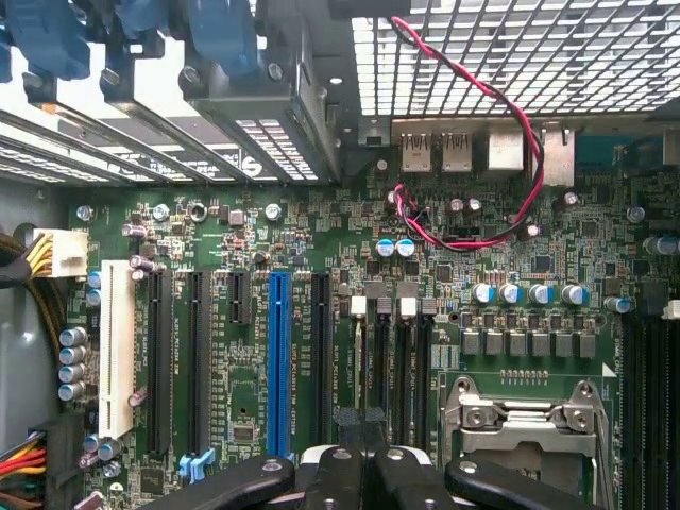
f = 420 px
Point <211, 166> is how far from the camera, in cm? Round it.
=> It's about 18 cm away.
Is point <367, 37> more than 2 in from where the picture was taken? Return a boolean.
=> True
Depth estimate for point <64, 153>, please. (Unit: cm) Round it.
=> It's about 16 cm away.
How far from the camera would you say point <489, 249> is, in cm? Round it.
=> 20 cm.
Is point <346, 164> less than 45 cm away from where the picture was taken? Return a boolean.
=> True
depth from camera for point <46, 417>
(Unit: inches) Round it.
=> Maybe 8 in.
